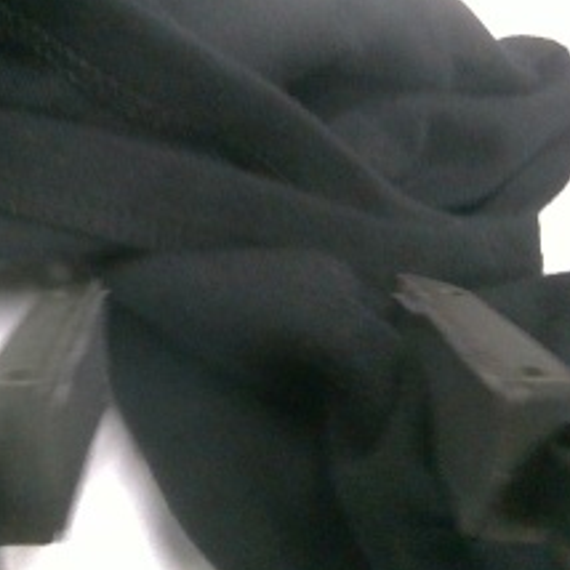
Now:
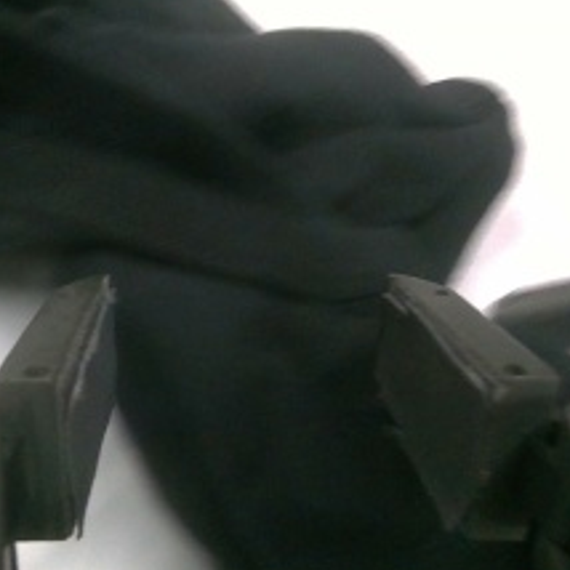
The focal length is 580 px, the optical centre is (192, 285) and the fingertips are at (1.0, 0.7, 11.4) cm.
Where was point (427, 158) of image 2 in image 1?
[489, 128]
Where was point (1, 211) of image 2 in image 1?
out of view
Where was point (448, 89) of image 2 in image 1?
[512, 45]
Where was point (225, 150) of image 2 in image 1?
[257, 116]
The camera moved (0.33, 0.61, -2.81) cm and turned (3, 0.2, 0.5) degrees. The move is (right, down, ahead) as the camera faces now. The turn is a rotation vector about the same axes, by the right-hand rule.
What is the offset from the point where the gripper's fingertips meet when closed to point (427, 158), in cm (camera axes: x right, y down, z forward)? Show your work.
Same point in image 1: (489, 128)
Lens distortion: small
With the camera's turn undone = (489, 128) rotated by (-3, -0.2, -0.5) degrees = (481, 158)
Disparity in x = 481 - 427 = 54 px
Pixels from centre = 481 - 192 = 289 px
Depth = (focal length * move right - pixels from centre * move ahead) / disparity = (580 * 0.33 - 289 * (-2.81)) / 54 = (191.4 - (-812.09)) / 54 = 1003.49 / 54 = 18.6 cm
Right of the camera = (x - centre x) * depth / focal length = (427 - 192) * 18.6 / 580 = 7.5 cm
Down from the camera = (y - centre y) * depth / focal length = (158 - 285) * 18.6 / 580 = -4.1 cm
Offset = (right, down, depth) - fingertips = (7.5, -4.1, 18.6) - (1.0, 0.7, 11.4) = (6.5, -4.8, 7.2) cm
Between the fingers? no
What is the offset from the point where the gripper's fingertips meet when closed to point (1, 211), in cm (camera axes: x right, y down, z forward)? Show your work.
Same point in image 1: out of view, so can't triangulate
Depth ~ 12.6 cm
Right of the camera = (x - centre x) * depth / focal length = (1 - 192) * 12.6 / 580 = -4.1 cm
Down from the camera = (y - centre y) * depth / focal length = (211 - 285) * 12.6 / 580 = -1.6 cm
Offset = (right, down, depth) - fingertips = (-4.1, -1.6, 12.6) - (1.0, 0.7, 11.4) = (-5.1, -2.3, 1.2) cm
Between the fingers? no
